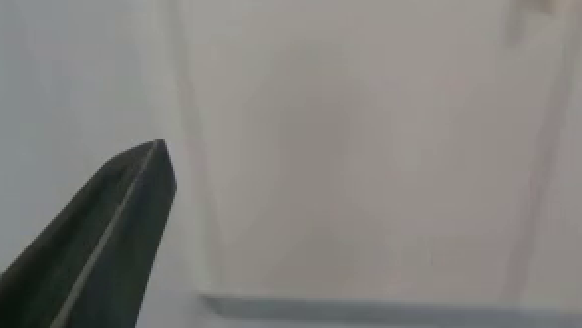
the point at (567, 291) range from camera: 824 mm.
closer to camera (the point at (511, 263) vs the point at (531, 58)): The point at (531, 58).
the point at (499, 215) observed depth: 757 mm.
farther target (the point at (467, 257), the point at (14, 203)): The point at (467, 257).
the point at (374, 233) depth (from camera): 796 mm.
spatial distance the point at (531, 58) to the point at (467, 257): 287 mm.
estimated 3D distance, the point at (499, 215) to the point at (511, 263): 87 mm.
